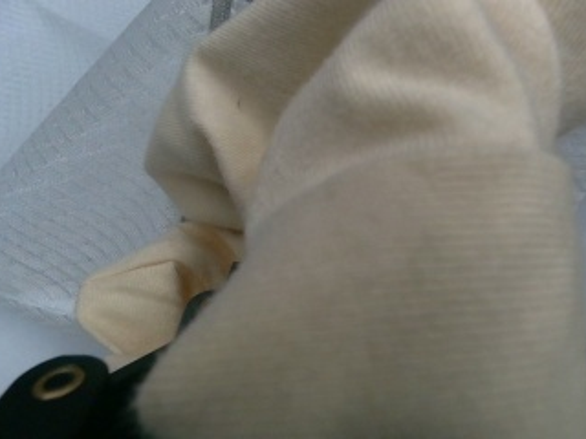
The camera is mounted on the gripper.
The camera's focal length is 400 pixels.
- Tell me whether pixel (x=22, y=125) is closer to the camera than pixel (x=178, y=271).
- no
- Quick one: depth of pixel (x=83, y=17), in mm? Roughly is fine.
- That's 286 mm.
- Range to pixel (x=511, y=165), in mm? Roughly is fine.
- 59 mm.
